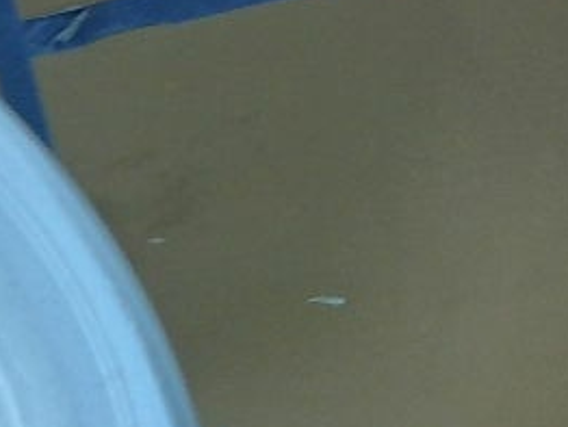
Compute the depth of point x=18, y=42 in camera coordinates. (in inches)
9.8 in
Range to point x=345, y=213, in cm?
26.2 cm
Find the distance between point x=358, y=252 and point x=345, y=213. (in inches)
0.4 in
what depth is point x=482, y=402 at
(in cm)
27.3 cm
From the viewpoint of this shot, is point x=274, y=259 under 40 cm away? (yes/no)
yes
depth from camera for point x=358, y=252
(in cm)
26.4 cm
